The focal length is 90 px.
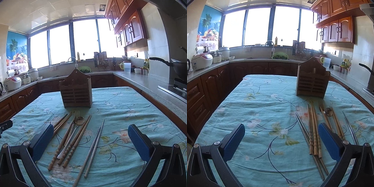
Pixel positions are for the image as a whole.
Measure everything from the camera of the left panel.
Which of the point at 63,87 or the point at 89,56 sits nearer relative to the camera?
the point at 63,87

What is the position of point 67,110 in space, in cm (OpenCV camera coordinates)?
(-12.6, 8.3, 41.5)

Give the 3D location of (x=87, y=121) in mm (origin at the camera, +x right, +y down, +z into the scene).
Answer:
(-20, 104, 315)

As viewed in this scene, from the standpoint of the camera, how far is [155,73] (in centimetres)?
76.4

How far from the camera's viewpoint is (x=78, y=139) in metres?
0.227

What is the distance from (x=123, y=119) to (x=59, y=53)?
2259 mm

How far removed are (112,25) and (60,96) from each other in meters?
1.686

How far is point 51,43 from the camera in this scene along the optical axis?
75.08 inches

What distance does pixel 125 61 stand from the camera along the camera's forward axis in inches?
65.47

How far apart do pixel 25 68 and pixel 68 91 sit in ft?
7.607

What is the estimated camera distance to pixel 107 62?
5.694 feet

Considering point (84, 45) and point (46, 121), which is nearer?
point (46, 121)

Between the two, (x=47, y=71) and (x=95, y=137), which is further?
(x=47, y=71)

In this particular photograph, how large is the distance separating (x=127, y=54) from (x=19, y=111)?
2546 mm

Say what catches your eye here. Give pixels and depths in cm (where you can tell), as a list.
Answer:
- spoon (80, 122): 30.8 cm
- fork (76, 115)
- teal flowered tablecloth (124, 109): 37.6 cm
- wooden slatted utensil holder (76, 92): 41.3 cm

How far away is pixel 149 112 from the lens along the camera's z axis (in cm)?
32.8

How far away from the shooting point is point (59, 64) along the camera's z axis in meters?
1.918

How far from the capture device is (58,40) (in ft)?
6.202
